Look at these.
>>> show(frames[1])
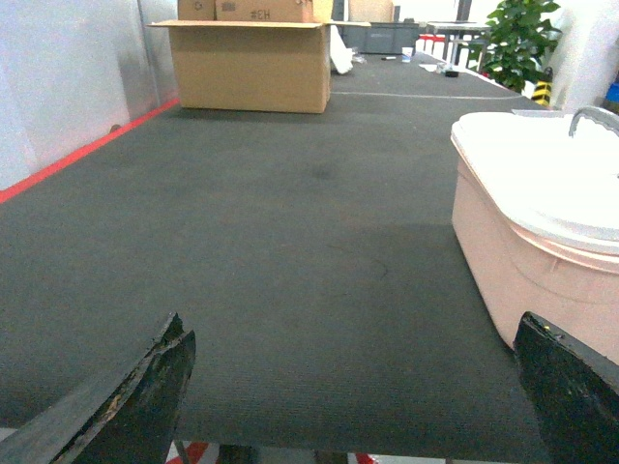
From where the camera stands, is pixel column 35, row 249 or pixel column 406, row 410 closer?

pixel column 406, row 410

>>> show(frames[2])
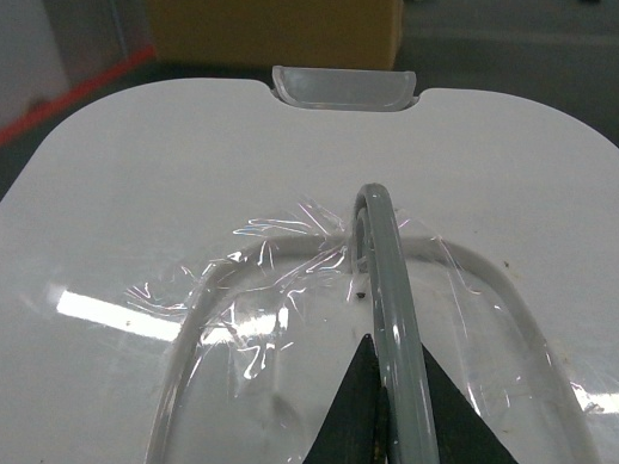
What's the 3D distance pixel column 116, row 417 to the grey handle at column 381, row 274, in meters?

0.074 m

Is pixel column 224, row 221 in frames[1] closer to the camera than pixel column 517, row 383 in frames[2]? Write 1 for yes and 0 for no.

0

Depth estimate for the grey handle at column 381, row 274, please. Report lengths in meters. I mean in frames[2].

0.091 m

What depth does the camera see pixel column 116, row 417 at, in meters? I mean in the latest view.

0.116 m

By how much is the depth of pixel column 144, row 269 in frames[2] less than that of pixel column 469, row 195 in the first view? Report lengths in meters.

0.313 m

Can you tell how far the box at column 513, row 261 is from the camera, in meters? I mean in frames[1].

0.336 m

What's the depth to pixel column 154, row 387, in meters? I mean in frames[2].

0.122 m

